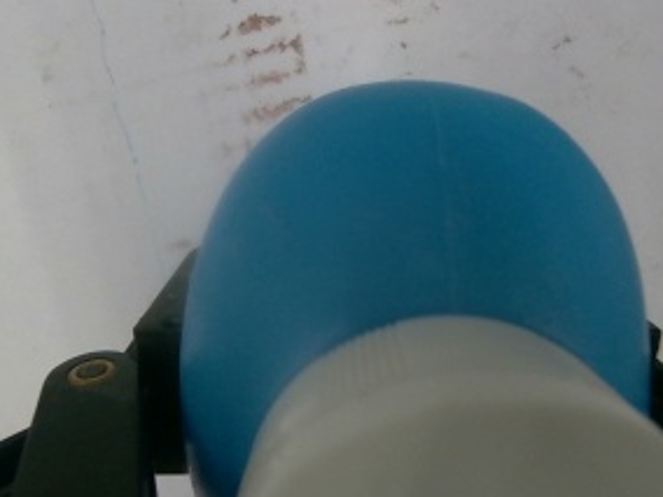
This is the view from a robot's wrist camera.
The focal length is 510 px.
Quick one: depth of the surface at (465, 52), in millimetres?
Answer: 191 mm
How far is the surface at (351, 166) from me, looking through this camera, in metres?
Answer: 0.082 m
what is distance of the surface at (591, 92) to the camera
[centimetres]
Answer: 19.5 cm
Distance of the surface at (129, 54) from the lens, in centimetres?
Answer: 19.0 cm
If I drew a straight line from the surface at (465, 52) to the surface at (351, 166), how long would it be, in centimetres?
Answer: 13.4 cm
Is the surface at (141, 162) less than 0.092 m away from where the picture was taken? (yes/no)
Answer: no
